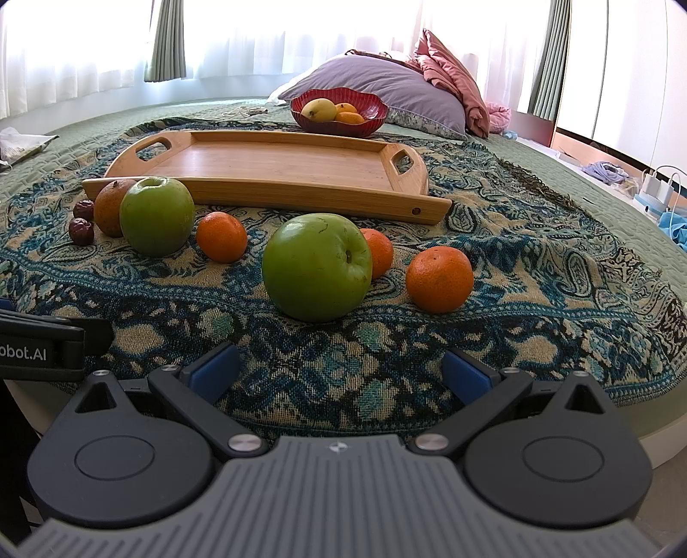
Prompt: Along the viewing direction, how far away is the surface at [431, 469]?
A: 1.6 centimetres
B: 2.7 centimetres
C: 4.8 centimetres
Response: C

Prompt: Along the viewing direction, how far away is the surface at [268, 77]?
A: 152.0 centimetres
B: 86.5 centimetres
Response: A

Prompt: Along the viewing direction, how far away is the surface at [522, 223]?
A: 63.2 centimetres
B: 32.1 centimetres
C: 244.3 centimetres
D: 124.2 centimetres
Response: B

Prompt: Along the viewing direction, how far away is the surface at [92, 322]?
A: 10.4 centimetres
B: 5.4 centimetres
Response: A

Prompt: Along the viewing direction, how far away is the surface at [67, 264]?
A: 32.5 centimetres
B: 17.6 centimetres
Response: B

Prompt: Along the viewing direction, how far away is the surface at [225, 104]?
A: 71.1 centimetres
B: 295.5 centimetres
C: 114.3 centimetres
D: 183.8 centimetres
Response: C

Prompt: Need depth of the surface at [74, 306] from the camera.
A: 44.6 centimetres
B: 25.3 centimetres
C: 14.3 centimetres
Response: C

Prompt: The surface at [431, 469] from the surface at [268, 77], distance?
A: 353.9 centimetres
B: 101.7 centimetres
C: 189.7 centimetres
Response: C

